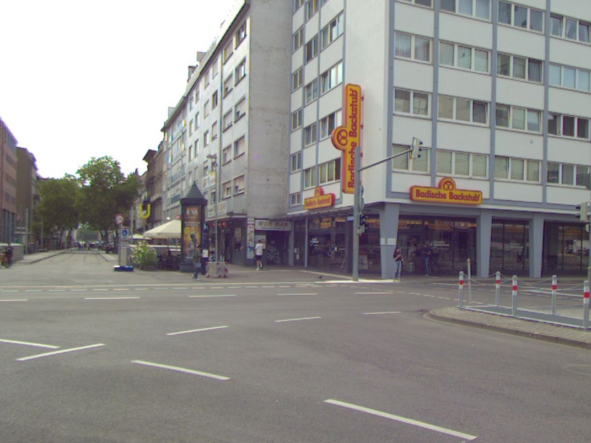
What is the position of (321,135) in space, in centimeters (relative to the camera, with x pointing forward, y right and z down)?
(3470, 173, -522)

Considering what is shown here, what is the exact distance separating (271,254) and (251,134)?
8832 mm

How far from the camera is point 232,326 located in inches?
404

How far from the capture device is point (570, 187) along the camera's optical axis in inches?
1263

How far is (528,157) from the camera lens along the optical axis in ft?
102

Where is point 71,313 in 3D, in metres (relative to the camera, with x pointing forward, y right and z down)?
(12.02, -4.85, 1.93)

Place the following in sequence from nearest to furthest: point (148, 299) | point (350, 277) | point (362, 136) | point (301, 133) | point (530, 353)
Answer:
point (530, 353), point (148, 299), point (350, 277), point (362, 136), point (301, 133)

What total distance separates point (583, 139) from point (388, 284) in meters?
18.1

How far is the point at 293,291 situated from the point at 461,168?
14889 millimetres

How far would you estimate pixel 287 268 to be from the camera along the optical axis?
34.2m

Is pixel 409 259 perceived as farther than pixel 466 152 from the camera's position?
Yes

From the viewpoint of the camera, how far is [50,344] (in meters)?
8.08

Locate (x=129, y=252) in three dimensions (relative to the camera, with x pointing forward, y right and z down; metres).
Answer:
(36.19, -10.85, 2.00)

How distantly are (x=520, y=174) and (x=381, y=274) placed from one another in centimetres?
1039

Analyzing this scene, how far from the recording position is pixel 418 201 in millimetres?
28614

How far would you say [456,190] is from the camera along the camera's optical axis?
28.8m

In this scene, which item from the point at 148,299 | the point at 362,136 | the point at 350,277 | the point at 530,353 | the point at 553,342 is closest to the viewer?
the point at 530,353

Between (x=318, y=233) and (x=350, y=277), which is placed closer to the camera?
(x=350, y=277)

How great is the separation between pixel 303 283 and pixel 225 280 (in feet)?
12.3

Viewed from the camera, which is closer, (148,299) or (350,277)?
(148,299)

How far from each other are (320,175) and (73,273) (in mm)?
15672

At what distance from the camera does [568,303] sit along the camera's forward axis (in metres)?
16.5

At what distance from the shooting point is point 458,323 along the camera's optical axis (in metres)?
12.0
